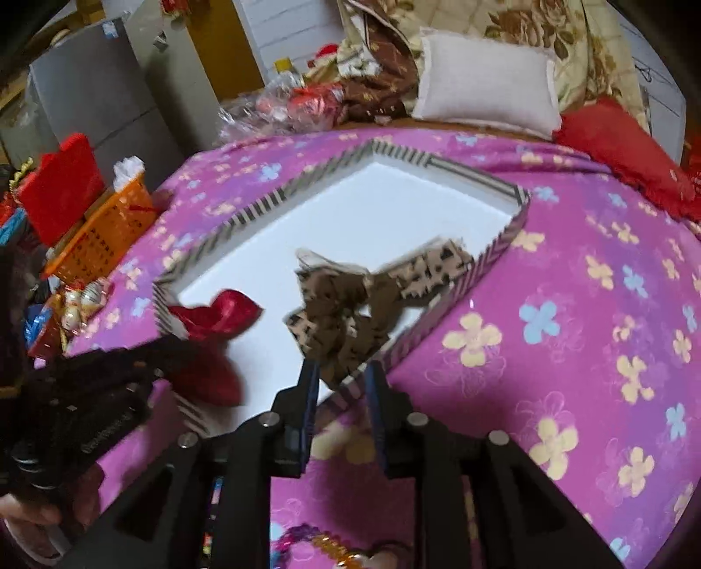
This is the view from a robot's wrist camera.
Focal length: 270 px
Length of the straight line joining the spot at pixel (333, 400) and the spot at pixel (175, 365)? (in m) Number only.
Answer:
0.103
Who is nearer to the camera, the spot at pixel (235, 168) or the spot at pixel (333, 400)?
Answer:
spot at pixel (333, 400)
Depth to the spot at pixel (189, 394), please. (in m) Number only.
Answer:
0.156
What depth would a depth sensor at the camera report for the spot at pixel (150, 264)? (in m) Number only.
Answer:
0.345
